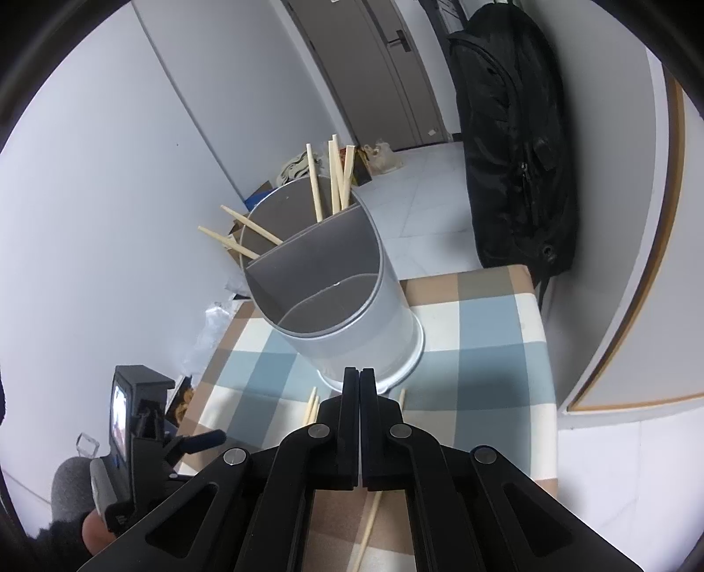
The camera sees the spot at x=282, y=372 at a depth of 31.2 centimetres.
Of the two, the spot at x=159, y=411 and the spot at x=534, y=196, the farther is the spot at x=534, y=196.
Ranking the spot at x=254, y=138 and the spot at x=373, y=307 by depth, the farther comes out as the spot at x=254, y=138.
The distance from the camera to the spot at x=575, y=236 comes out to 29.6 centimetres.
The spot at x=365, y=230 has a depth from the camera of 20.4 centimetres.
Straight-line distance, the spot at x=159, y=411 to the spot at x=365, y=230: 19.9 centimetres.
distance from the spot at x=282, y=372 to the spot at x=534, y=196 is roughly 37.6 centimetres
